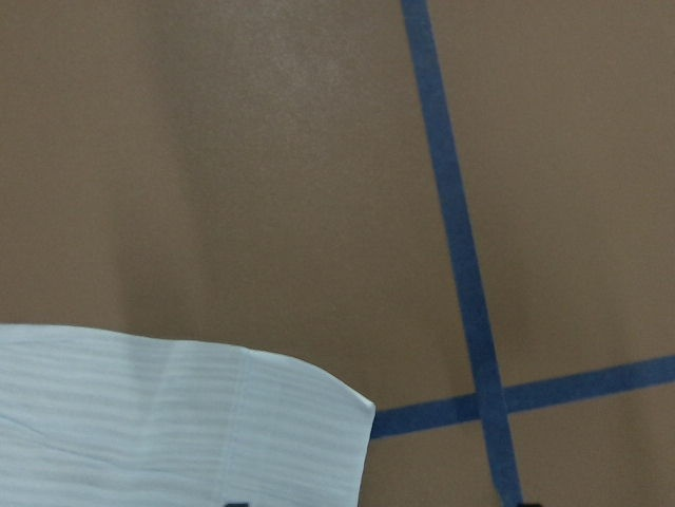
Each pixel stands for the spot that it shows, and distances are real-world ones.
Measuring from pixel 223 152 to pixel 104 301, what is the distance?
7.3 centimetres

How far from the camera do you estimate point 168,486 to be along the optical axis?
0.585ft

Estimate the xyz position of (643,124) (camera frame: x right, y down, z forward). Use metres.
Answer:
(0.119, -0.050, 0.190)

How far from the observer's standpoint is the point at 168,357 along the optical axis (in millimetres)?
181

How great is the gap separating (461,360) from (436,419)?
0.024 m

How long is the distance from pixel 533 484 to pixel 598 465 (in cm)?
2.6

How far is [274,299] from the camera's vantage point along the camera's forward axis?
186mm

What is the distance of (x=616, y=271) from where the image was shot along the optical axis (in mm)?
186

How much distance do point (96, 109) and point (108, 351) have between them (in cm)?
9.3

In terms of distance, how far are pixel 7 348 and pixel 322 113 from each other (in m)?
0.148

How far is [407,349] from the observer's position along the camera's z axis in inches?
7.28

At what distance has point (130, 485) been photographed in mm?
178

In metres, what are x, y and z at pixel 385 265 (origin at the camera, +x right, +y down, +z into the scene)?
(0.018, 0.005, 0.186)

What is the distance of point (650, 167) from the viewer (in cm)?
18.9

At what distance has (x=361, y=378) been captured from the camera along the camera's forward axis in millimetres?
185

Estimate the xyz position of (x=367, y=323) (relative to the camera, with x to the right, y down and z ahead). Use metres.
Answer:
(0.011, 0.027, 0.185)

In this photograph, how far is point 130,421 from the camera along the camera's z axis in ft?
0.591

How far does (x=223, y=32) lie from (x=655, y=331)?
7.99 inches
